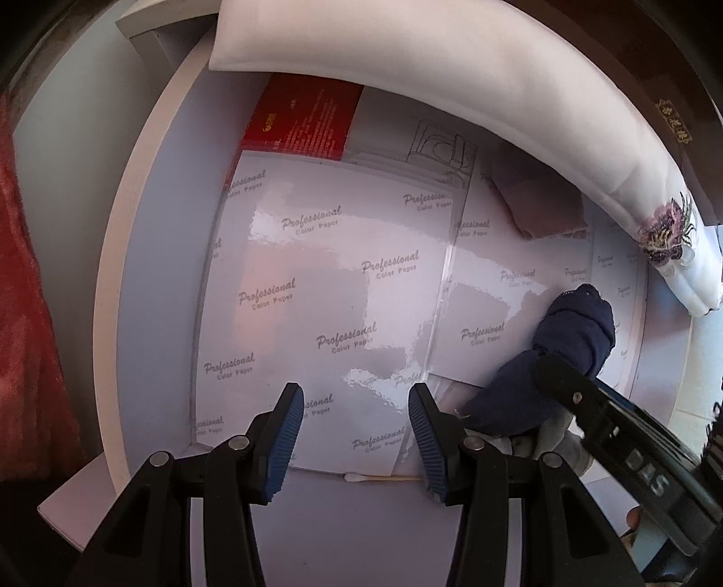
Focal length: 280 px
[request] Tell me how far into the scene the point at (433,170) sits, measured from the camera. Reply in plain English.
[reply] The camera is 8.8 inches from the point at (433,170).
[request] Is the point at (277,454) more remote from the camera than the point at (351,445)?
[reply] Nope
[request] Give the depth of the point at (548,246) relative to the camera. Reply in plain English.
[reply] It's about 9.3 inches away.
[request] what is distance of the point at (242,419) to the camera
Reply in plain English.
[reply] Close to 8.9 inches.
